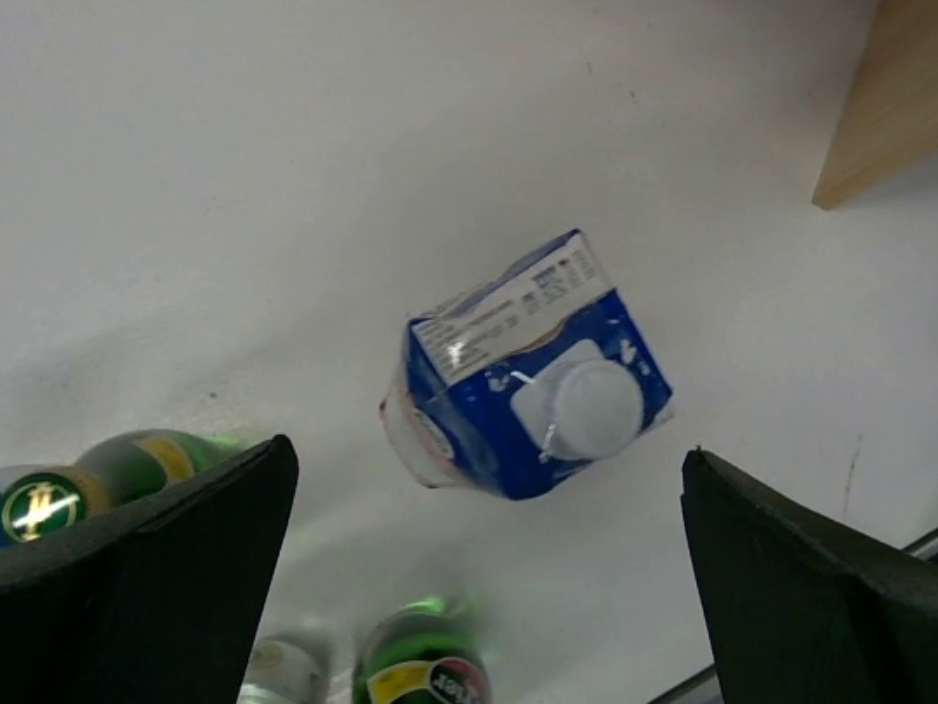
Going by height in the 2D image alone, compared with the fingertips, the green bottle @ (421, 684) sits lower.
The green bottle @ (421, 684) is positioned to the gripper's left.
